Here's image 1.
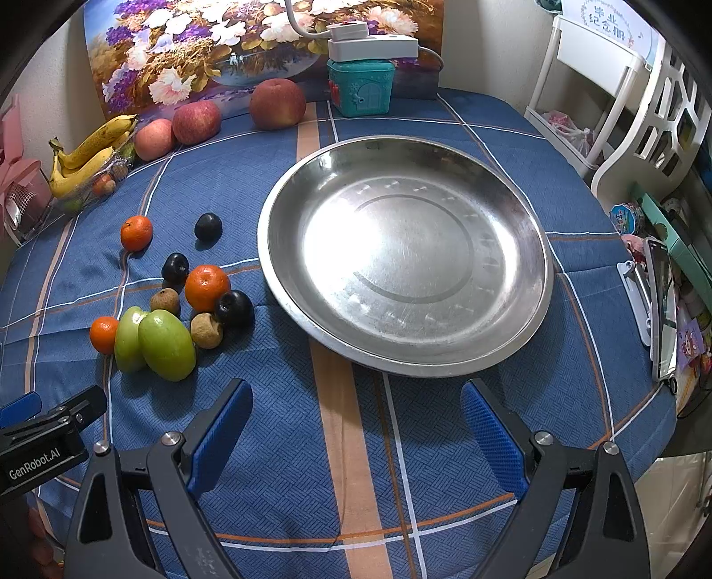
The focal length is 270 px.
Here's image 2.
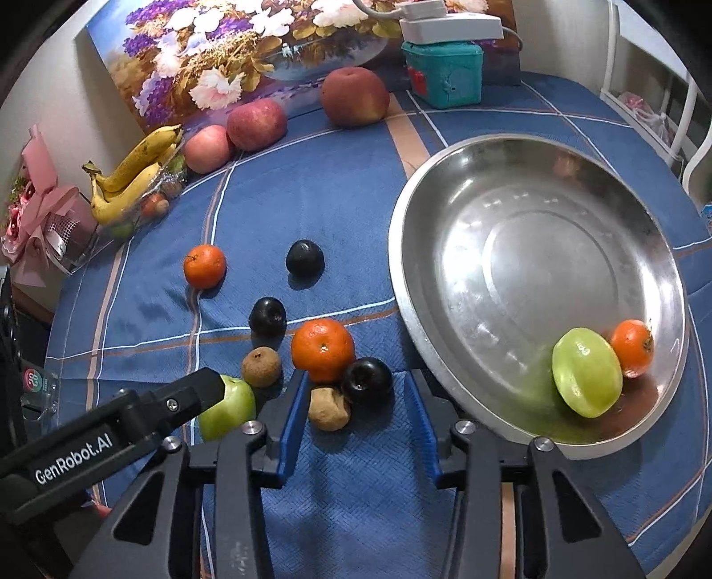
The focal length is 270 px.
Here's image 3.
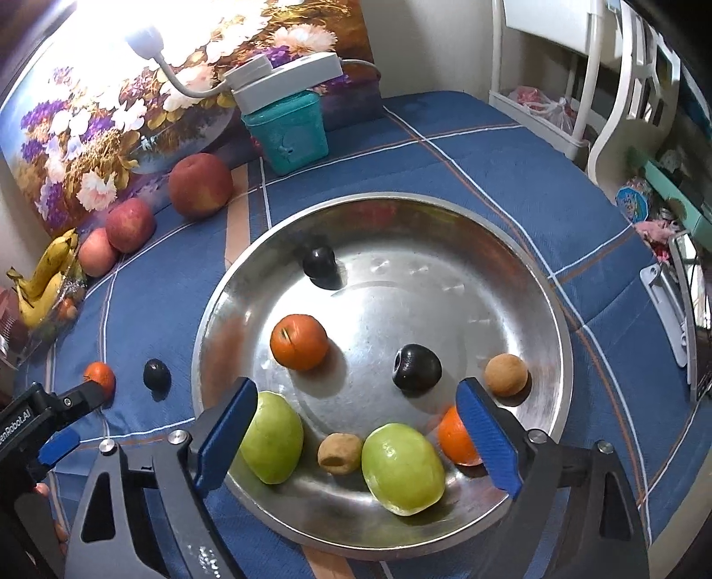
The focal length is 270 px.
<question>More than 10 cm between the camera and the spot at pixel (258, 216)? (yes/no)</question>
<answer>Yes.</answer>
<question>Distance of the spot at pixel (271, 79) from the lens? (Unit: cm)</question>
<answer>19.2 cm.</answer>
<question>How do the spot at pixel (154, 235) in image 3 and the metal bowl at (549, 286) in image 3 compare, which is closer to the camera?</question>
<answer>The metal bowl at (549, 286) in image 3.</answer>
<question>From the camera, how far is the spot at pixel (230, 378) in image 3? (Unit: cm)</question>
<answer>16.8 cm.</answer>
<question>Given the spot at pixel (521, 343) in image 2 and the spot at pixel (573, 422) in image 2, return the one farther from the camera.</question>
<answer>The spot at pixel (521, 343) in image 2.</answer>
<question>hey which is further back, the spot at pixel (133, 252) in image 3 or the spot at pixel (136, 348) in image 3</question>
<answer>The spot at pixel (133, 252) in image 3.</answer>
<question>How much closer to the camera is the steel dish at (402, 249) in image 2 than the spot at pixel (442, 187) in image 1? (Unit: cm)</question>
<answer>10.0 cm.</answer>
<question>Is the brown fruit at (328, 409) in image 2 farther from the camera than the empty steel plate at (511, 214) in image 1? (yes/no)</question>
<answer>No.</answer>
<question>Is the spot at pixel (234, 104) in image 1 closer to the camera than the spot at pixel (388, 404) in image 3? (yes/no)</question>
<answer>No.</answer>
